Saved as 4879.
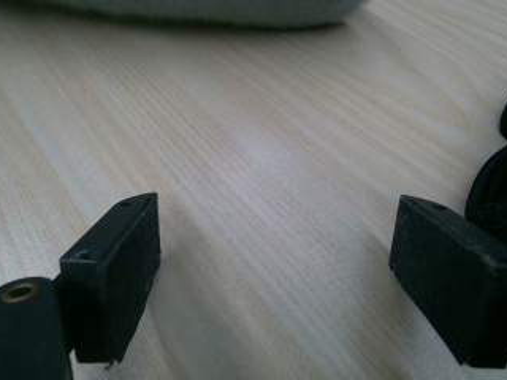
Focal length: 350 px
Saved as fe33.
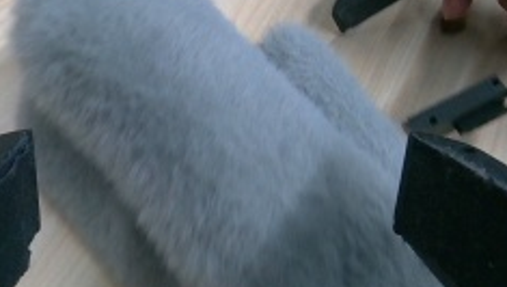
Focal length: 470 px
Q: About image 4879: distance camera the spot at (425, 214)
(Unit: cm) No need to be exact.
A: approx. 8 centimetres
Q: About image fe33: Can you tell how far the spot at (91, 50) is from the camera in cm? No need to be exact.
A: approx. 14 centimetres
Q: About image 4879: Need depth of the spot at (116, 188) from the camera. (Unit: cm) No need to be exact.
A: approx. 12 centimetres
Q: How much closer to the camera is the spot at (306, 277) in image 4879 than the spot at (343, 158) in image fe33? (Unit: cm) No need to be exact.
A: 3 centimetres
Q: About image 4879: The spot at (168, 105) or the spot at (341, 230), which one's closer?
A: the spot at (341, 230)
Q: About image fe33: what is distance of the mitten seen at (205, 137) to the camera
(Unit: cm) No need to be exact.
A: approx. 14 centimetres
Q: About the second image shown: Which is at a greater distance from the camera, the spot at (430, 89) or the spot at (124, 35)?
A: the spot at (430, 89)
